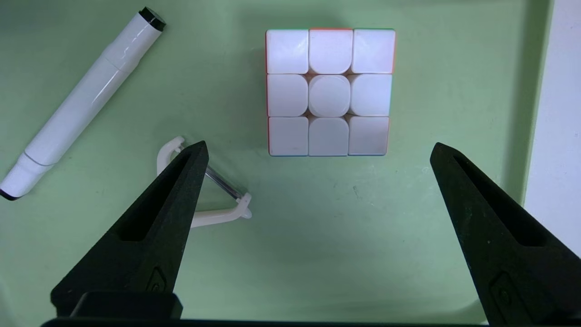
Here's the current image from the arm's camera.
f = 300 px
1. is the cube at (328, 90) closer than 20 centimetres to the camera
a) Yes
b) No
a)
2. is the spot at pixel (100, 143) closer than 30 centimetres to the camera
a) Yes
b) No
a)
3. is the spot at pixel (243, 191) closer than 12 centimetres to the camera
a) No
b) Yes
a)
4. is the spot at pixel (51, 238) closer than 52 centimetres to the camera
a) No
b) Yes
b)
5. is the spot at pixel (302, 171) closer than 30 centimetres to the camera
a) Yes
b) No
a)
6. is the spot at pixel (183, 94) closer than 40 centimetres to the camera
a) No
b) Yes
b)
